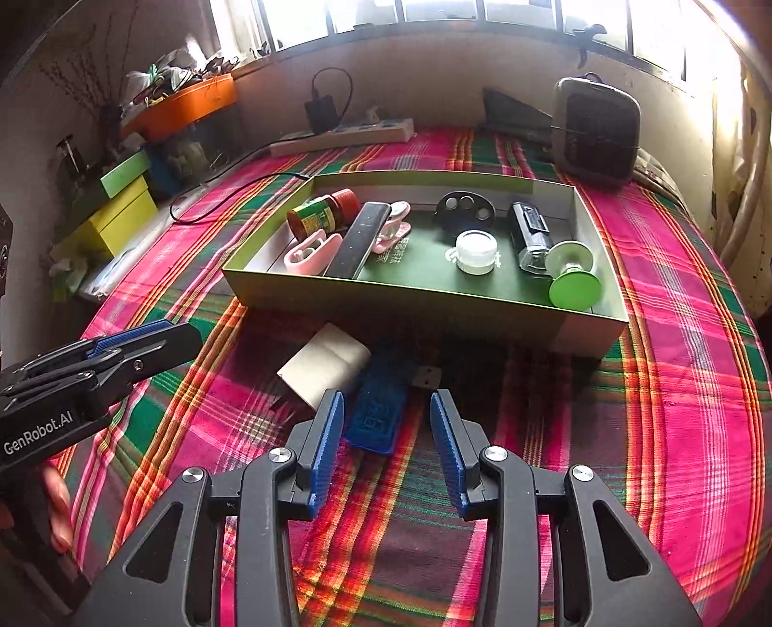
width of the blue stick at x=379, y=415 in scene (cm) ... 2.3
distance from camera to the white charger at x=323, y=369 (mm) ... 138
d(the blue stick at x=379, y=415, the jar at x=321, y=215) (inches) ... 6.4
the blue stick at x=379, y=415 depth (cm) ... 12.7
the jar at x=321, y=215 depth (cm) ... 21.8
